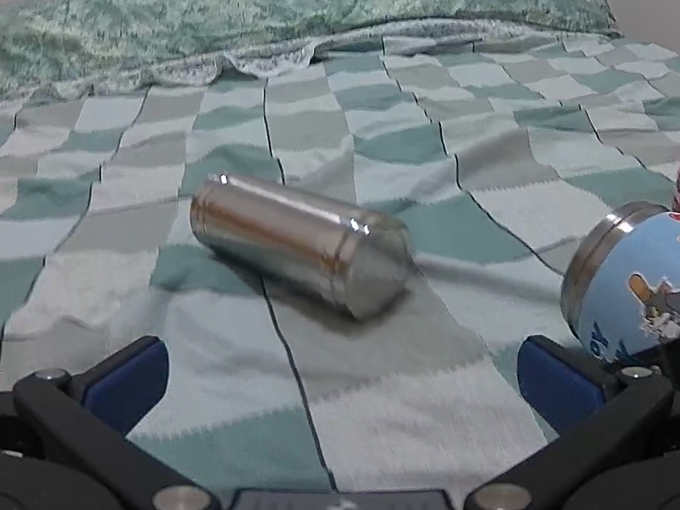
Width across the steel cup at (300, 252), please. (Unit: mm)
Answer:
57 mm
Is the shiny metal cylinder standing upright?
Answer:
No, the shiny metal cylinder is lying on its side.
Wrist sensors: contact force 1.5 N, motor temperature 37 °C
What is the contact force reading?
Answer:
1.5 N
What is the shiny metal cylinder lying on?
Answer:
The shiny metal cylinder is lying on a checked cloth.
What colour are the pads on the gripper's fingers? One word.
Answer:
Blue
